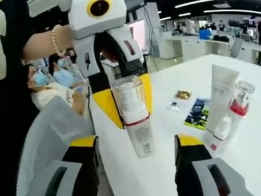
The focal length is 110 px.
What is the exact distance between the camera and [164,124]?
12.97 inches

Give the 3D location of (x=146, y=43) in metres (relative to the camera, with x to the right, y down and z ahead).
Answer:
(0.108, -0.364, 0.694)

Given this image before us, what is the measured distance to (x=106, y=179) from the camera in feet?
0.78

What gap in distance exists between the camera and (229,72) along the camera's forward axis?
5.40 inches

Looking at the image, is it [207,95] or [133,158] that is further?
[207,95]

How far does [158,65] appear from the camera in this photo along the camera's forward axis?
3.23m

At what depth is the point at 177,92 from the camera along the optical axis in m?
0.46

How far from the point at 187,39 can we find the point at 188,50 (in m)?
0.33

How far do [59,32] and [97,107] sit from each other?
39.0 centimetres

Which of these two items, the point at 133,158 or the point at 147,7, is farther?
the point at 147,7

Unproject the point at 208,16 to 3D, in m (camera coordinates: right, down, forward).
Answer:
(3.588, -3.668, 3.277)

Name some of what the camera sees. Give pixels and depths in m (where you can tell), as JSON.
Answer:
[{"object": "dark sachet", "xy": [198, 112], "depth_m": 0.323}, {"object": "grey chair", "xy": [47, 134], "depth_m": 0.214}, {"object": "red-collared pump bottle", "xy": [239, 101]}, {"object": "white tube", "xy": [222, 94], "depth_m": 0.163}, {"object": "small white bottle", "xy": [218, 130], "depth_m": 0.148}]

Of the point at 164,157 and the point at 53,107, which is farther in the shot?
the point at 53,107

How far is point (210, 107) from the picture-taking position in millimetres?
199

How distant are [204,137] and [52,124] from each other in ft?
1.32

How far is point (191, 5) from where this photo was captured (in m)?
3.28

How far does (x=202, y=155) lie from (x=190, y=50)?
3.01 metres

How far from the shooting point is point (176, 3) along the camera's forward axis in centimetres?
346.7
